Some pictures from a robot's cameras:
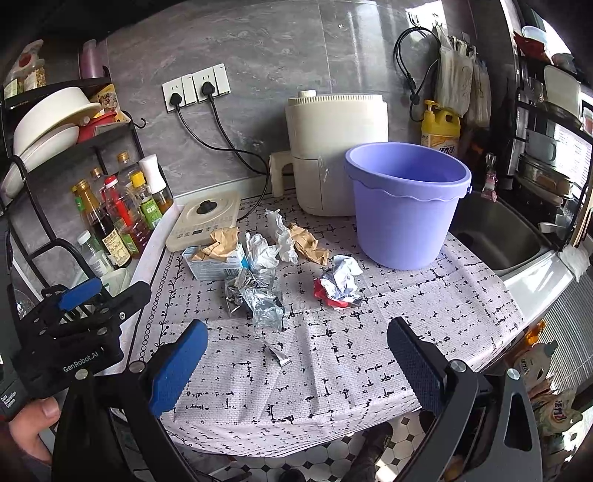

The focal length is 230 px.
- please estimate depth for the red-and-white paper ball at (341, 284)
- Approximately 29.2 centimetres.
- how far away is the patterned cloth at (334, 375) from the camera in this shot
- Approximately 23.7 centimetres.
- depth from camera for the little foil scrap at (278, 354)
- Approximately 26.1 centimetres.
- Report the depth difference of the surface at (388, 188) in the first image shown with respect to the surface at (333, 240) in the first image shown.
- Approximately -18.7 centimetres.
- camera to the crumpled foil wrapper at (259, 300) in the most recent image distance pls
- Approximately 27.8 centimetres.
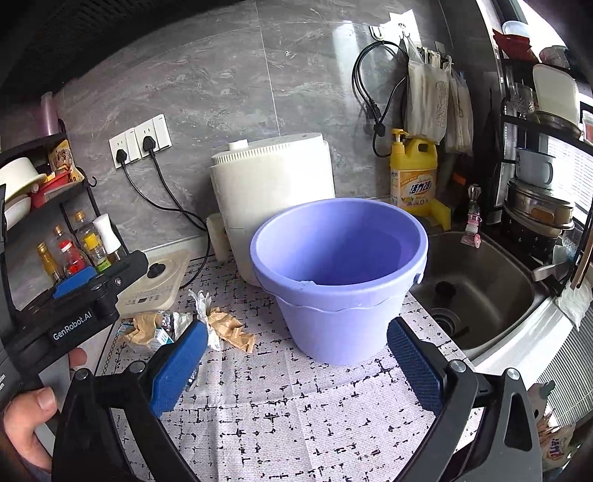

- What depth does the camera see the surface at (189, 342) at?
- Approximately 9.3 centimetres.
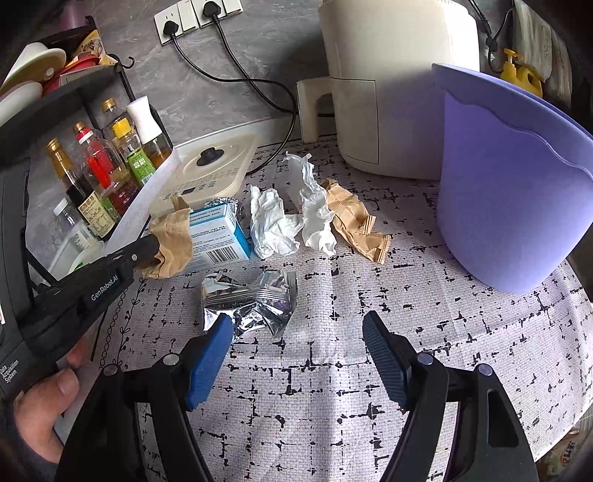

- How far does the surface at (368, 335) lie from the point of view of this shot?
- Approximately 10.4 centimetres.
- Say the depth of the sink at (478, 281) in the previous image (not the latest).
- Approximately 47.1 centimetres.
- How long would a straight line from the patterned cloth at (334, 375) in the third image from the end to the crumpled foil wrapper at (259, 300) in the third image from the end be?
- Approximately 12.8 centimetres.
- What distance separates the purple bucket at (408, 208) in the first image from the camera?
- Approximately 24.9 centimetres.
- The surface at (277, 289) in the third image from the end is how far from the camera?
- Approximately 35.2 centimetres.
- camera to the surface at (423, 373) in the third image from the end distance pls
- Approximately 7.2 centimetres.
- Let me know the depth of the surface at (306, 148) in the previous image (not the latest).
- Approximately 29.8 centimetres.
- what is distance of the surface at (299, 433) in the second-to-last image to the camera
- Approximately 20.6 centimetres.
